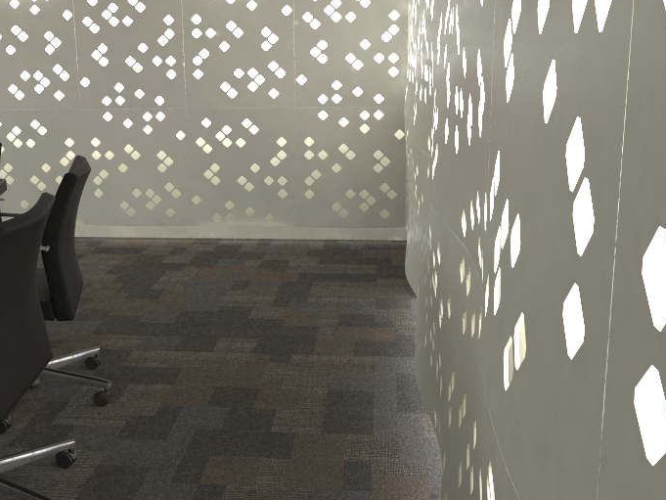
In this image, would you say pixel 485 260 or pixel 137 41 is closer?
pixel 485 260

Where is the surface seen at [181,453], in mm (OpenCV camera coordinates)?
(-424, 569, 2410)

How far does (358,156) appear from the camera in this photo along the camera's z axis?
15.4 ft

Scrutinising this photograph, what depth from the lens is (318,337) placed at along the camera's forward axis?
11.0ft

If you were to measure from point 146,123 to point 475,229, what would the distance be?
11.8 ft

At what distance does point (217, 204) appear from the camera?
480cm

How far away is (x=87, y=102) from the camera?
4695mm

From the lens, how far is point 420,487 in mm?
2245

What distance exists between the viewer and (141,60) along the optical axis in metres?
4.62

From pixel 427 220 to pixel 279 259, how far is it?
193cm

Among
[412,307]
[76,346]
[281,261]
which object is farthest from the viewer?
[281,261]

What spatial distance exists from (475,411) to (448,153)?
62cm

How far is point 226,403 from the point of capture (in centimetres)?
274

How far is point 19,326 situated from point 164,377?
1.00m

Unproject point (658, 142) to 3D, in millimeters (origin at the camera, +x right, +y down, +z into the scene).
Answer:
(157, -52, 429)

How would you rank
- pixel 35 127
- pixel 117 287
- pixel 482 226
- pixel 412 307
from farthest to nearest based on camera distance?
pixel 35 127
pixel 117 287
pixel 412 307
pixel 482 226

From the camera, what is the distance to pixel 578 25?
0.63m

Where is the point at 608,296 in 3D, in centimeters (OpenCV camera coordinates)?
(16, 3, 52)

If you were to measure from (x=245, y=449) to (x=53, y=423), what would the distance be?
0.62m

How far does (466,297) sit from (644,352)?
1066 millimetres

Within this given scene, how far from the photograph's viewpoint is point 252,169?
4.88 meters

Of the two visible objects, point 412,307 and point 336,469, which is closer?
point 336,469

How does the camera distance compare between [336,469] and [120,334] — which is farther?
[120,334]
